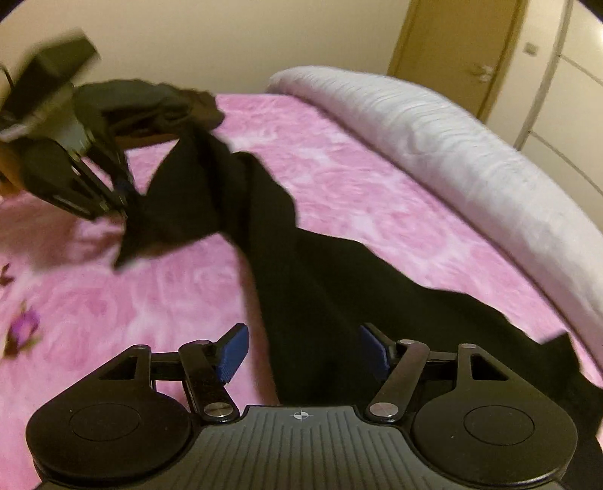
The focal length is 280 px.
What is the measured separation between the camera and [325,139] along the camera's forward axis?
1.804ft

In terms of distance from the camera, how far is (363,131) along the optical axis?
57.0 cm

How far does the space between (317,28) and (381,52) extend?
24.67 inches

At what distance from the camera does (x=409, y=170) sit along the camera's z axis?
1.677ft

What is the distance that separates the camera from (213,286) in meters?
0.241

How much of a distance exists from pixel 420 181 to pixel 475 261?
0.208 metres

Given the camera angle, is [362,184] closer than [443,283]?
No

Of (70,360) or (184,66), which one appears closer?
(70,360)

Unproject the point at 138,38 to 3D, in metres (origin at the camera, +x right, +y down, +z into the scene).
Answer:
(-0.757, -1.032, 0.869)

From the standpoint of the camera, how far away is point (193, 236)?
26.7cm

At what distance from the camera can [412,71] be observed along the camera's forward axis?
5.205 feet

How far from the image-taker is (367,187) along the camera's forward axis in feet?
1.463

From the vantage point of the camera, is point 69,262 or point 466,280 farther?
point 466,280

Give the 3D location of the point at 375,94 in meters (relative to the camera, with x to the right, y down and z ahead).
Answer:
(0.186, -0.371, 0.557)

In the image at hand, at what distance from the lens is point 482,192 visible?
408 mm

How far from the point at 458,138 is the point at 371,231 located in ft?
1.073

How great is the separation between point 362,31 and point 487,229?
1.830m
